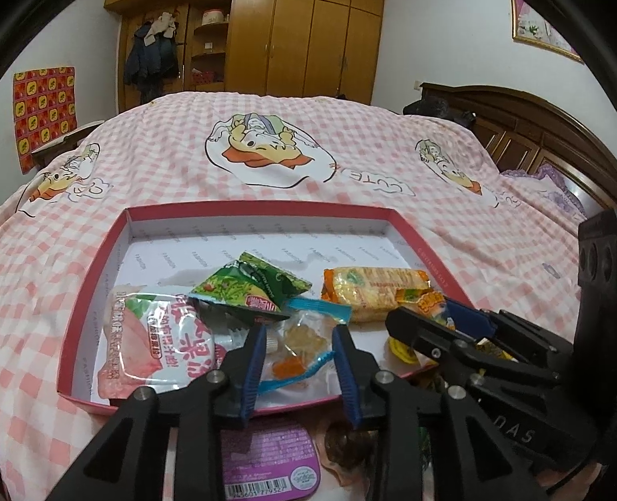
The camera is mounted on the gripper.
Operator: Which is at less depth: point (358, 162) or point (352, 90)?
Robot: Point (358, 162)
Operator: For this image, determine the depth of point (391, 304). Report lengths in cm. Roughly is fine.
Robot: 16 cm
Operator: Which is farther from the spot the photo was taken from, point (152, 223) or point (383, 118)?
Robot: Point (383, 118)
